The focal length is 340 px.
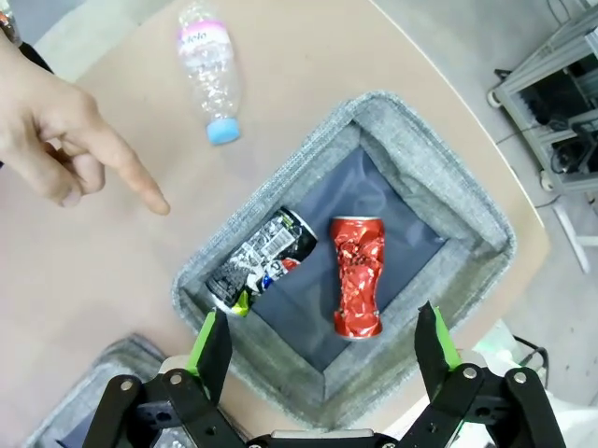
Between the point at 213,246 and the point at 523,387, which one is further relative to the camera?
the point at 213,246

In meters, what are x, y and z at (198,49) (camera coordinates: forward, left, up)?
(0.305, 0.107, 0.188)

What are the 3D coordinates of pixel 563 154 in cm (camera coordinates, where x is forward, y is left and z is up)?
(118.9, -119.4, 34.4)

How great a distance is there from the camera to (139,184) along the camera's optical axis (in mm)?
198

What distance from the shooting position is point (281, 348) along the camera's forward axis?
35.2 cm

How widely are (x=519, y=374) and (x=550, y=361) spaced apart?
1962 millimetres

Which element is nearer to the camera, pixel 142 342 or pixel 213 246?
pixel 213 246

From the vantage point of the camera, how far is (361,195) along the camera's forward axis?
36.4cm

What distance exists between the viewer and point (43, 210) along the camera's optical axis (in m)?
0.327

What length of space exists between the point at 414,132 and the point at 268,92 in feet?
0.550

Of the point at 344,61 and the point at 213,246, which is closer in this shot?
the point at 213,246

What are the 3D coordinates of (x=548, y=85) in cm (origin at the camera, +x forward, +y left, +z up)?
(109.3, -107.1, 62.7)

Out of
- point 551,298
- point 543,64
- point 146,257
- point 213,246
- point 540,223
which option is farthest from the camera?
point 551,298

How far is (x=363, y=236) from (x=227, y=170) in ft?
0.526

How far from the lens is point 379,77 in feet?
1.233

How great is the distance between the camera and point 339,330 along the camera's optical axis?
13.07 inches

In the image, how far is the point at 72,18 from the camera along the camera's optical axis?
1.047 m

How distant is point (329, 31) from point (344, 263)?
0.282 metres

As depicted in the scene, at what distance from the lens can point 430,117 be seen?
38.4 cm

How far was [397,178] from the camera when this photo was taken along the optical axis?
1.134ft

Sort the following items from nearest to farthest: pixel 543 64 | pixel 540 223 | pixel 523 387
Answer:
pixel 523 387 < pixel 540 223 < pixel 543 64

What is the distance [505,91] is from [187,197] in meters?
1.499

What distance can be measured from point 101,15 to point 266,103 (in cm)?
134.8
